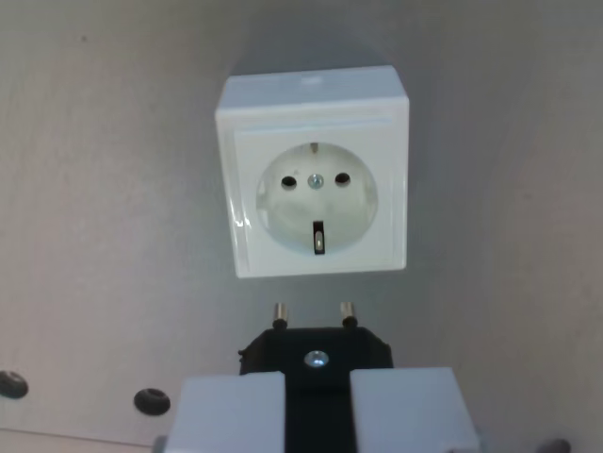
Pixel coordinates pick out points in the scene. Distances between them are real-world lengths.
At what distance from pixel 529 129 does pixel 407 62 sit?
5.7cm

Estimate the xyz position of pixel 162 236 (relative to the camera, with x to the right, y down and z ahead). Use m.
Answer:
(-0.062, -0.001, 0.252)

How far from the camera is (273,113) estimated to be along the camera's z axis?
0.588 feet

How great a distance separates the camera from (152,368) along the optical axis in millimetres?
284

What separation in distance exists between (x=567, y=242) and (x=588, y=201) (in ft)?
0.065

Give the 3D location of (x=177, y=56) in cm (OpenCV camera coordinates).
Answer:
(-4.7, -6.9, 21.8)

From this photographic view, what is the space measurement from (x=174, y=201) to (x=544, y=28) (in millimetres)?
160

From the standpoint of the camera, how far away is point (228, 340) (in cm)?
27.7

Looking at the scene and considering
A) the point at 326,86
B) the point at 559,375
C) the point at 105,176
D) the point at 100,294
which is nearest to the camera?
the point at 326,86

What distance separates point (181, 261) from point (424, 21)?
14.2 centimetres

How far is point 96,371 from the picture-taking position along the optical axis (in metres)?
0.285

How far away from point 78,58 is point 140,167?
4.7 centimetres

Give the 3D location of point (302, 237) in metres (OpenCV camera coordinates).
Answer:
(0.000, 0.000, 0.206)

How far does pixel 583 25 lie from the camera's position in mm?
213

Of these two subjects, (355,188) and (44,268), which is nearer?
(355,188)

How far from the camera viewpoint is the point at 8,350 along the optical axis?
0.279m

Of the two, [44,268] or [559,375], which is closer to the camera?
[44,268]

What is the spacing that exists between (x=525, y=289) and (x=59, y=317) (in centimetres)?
21.7

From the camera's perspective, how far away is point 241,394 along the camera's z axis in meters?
0.104

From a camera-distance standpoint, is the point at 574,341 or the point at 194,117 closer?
the point at 194,117

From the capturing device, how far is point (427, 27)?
0.699ft

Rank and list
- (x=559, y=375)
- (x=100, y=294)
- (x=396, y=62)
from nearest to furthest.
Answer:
(x=396, y=62) → (x=100, y=294) → (x=559, y=375)

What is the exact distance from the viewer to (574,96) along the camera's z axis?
0.225 metres
